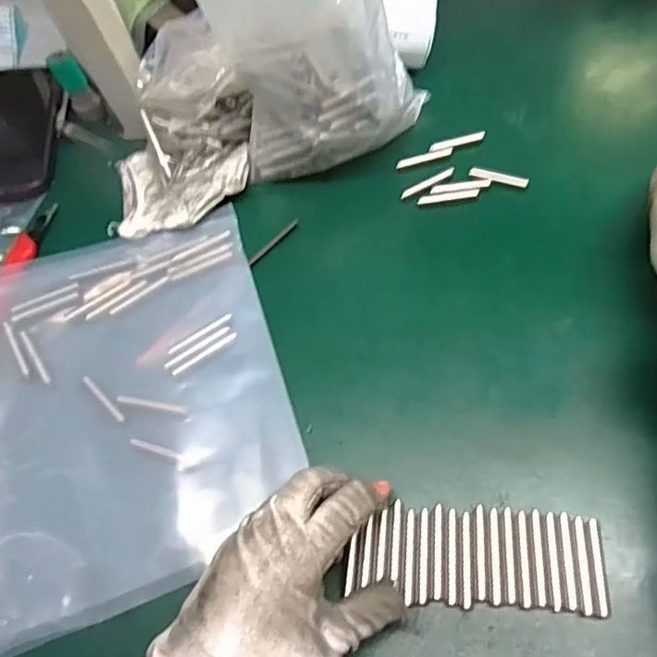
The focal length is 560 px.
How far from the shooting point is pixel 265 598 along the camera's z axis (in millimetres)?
264

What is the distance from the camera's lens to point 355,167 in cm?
47.5

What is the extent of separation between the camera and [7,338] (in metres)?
0.43

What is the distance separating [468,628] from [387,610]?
49mm

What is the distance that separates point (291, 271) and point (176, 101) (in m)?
0.18

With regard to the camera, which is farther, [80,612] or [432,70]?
[432,70]

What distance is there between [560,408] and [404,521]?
4.71 inches

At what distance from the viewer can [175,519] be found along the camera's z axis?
34.8cm

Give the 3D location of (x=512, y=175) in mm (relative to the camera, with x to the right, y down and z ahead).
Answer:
(151, -125, 436)

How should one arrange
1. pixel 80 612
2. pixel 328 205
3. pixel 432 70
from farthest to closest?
pixel 432 70 → pixel 328 205 → pixel 80 612

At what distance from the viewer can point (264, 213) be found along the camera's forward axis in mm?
464

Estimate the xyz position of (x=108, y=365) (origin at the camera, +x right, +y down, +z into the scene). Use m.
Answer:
(-0.147, 0.025, 0.413)

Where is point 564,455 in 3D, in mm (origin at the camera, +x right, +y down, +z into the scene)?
(143, 77, 320)

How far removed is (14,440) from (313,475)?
0.21 meters

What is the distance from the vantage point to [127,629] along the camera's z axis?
0.35 m

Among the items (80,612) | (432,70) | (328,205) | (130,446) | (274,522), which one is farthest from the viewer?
(432,70)

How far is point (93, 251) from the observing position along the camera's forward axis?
1.543 feet

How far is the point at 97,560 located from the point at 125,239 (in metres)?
0.24

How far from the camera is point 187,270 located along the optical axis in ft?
1.46

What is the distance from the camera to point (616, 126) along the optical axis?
45.8cm

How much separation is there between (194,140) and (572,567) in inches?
16.56

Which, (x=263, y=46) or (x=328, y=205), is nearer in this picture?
(x=263, y=46)
